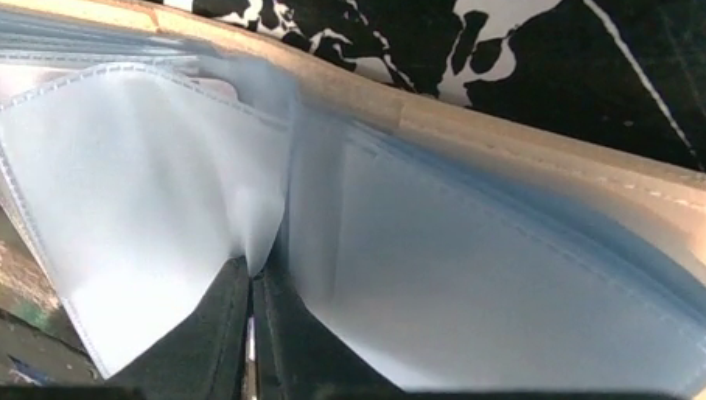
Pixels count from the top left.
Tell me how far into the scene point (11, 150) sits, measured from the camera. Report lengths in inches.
Point (11, 150) is at a depth of 5.2 inches.

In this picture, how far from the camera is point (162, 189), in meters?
Along the camera's viewing axis, point (162, 189) is 0.128 meters out.

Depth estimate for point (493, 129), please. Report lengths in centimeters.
The estimated depth of point (493, 129) from the camera is 9.2 centimeters.

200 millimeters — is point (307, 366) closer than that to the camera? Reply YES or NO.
YES

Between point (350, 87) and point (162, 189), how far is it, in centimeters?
Point (162, 189) and point (350, 87) are 5.1 centimeters apart.

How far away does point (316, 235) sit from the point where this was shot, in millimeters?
Point (316, 235) has a depth from the camera of 117 millimeters.

